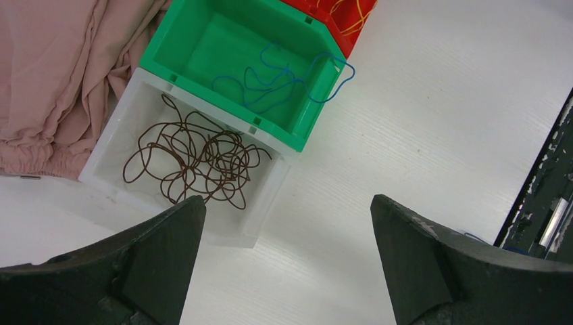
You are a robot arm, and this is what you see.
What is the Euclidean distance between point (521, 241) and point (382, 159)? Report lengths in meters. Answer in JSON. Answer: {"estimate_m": 0.223}
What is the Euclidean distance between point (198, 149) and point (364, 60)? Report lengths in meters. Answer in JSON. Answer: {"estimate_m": 0.234}
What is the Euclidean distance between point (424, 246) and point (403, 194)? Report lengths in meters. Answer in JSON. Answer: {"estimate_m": 0.304}
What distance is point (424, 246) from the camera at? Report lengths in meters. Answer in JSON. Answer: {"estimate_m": 0.090}
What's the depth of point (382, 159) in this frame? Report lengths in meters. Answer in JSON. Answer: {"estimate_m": 0.373}
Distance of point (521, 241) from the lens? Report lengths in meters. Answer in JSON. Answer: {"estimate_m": 0.389}
